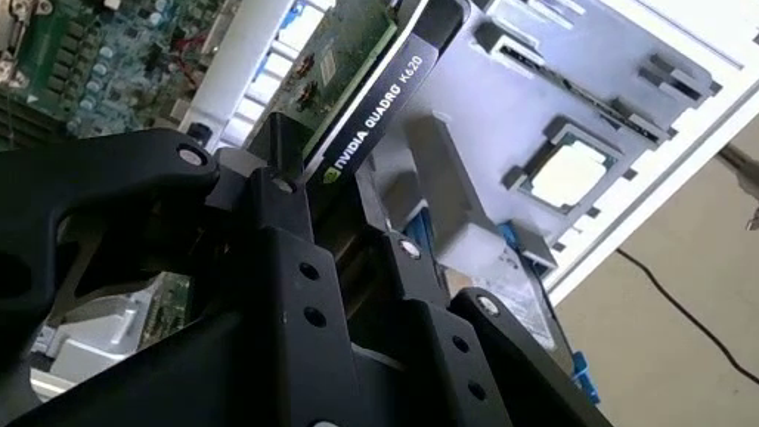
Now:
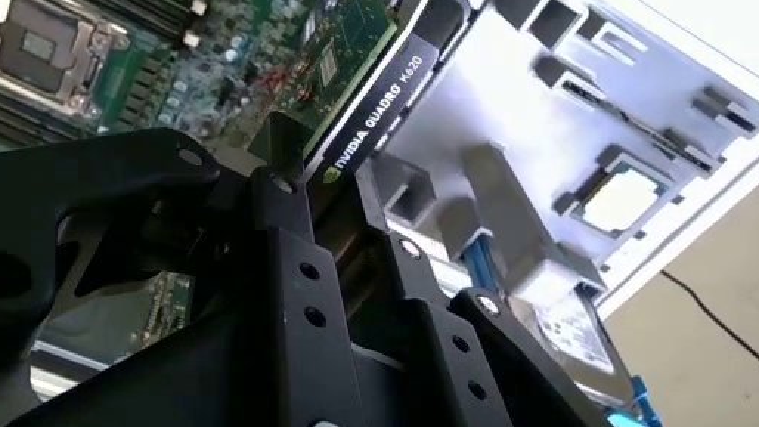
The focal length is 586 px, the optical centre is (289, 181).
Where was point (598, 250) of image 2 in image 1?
[550, 227]
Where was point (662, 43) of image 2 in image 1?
[605, 8]
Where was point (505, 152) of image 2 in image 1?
[448, 124]
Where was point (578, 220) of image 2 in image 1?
[526, 195]
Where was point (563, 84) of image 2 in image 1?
[501, 50]
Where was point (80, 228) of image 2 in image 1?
on the gripper
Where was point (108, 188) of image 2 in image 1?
on the gripper
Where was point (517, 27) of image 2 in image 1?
out of view
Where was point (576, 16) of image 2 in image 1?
out of view
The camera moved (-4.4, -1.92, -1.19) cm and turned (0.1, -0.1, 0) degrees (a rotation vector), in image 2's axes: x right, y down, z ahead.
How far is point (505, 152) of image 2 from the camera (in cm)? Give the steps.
Match in image 1: (448, 124)
Lens distortion: small
Without the rotation = (448, 124) rotated by (-0.1, 0.1, 0) degrees = (449, 125)
Parallax in x = 449 - 505 = -56 px
Pixels from centre = 449 - 289 = 160 px
Depth = (focal length * move right - pixels from centre * move ahead) / parallax = (586 * (-4.4) - 160 * (-1.19)) / (-56) = (-2578.4 - (-190.4)) / (-56) = -2388 / (-56) = 42.6 cm
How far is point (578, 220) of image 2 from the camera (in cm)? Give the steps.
Match in image 1: (526, 195)
Lens distortion: small
Without the rotation = (526, 195) rotated by (-0.1, 0.1, 0) degrees = (527, 196)
Parallax in x = 527 - 578 = -51 px
Pixels from centre = 527 - 289 = 238 px
Depth = (focal length * move right - pixels from centre * move ahead) / parallax = (586 * (-4.4) - 238 * (-1.19)) / (-51) = (-2578.4 - (-283.22)) / (-51) = -2295.18 / (-51) = 45.0 cm
